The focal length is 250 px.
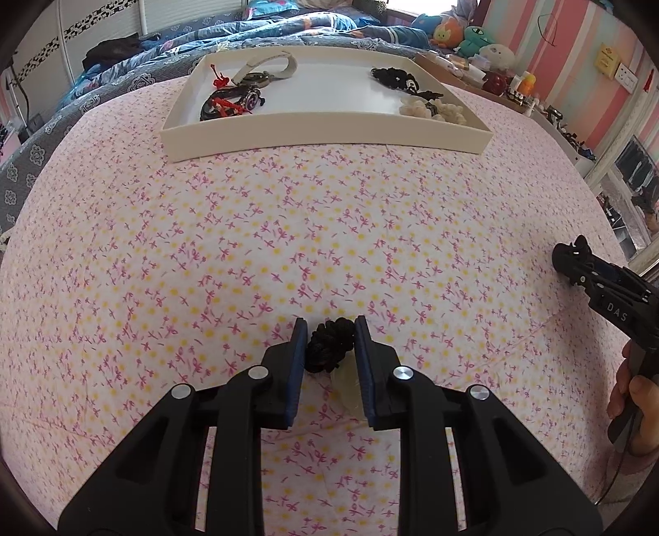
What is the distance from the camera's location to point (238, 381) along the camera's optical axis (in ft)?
0.228

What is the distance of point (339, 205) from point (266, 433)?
146 millimetres

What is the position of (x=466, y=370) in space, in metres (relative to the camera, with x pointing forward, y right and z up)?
(0.127, 0.083, -0.064)

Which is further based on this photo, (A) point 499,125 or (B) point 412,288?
(A) point 499,125

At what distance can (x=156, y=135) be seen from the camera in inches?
7.64

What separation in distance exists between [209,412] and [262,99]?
275 millimetres

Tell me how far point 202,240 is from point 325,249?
0.078 metres

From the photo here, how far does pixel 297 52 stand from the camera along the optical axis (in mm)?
285

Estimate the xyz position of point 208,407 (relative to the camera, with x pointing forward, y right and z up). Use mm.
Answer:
(62, -36, -43)

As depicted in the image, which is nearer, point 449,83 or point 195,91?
point 195,91

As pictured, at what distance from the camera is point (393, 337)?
13.3cm

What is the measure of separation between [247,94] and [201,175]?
106 mm

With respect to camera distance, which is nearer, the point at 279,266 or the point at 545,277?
the point at 279,266

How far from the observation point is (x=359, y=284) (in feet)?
0.479

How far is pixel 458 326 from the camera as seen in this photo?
0.140 metres

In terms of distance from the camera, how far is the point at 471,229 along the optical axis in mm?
181

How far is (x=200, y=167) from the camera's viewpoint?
0.577 ft
